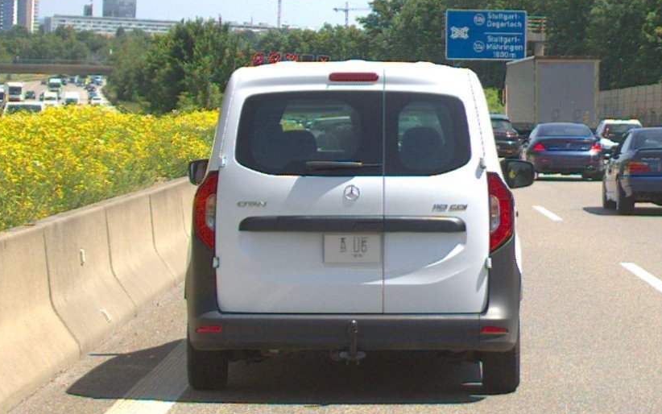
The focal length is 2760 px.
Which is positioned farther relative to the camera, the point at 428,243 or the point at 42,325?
the point at 42,325

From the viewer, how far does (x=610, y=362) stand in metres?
17.0

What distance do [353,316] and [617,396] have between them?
5.78 feet

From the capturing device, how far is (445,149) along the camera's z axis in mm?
14058

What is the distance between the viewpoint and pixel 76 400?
1455 cm

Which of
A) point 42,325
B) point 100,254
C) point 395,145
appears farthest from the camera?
point 100,254

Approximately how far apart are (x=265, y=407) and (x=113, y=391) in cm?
115

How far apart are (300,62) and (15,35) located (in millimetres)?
5007

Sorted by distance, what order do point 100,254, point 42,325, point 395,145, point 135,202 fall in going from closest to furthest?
point 395,145 → point 42,325 → point 100,254 → point 135,202

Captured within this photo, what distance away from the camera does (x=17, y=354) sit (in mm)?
14241

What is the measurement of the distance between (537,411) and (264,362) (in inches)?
58.5

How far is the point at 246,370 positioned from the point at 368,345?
46.0 inches

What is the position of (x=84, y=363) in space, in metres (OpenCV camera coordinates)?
(-1.42, 0.90, 16.05)

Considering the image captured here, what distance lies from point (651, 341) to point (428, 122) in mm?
4953

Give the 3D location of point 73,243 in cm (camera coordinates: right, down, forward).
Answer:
(-158, 22, 1710)

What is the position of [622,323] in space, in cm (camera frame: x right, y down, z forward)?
(213, 84, 2006)

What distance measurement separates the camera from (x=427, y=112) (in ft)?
46.2

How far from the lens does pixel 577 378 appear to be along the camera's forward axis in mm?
15921

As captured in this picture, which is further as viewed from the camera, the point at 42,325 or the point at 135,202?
the point at 135,202

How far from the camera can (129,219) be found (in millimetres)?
20451

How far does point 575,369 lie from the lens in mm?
16426

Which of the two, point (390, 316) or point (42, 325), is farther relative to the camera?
point (42, 325)

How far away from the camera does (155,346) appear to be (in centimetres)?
1792
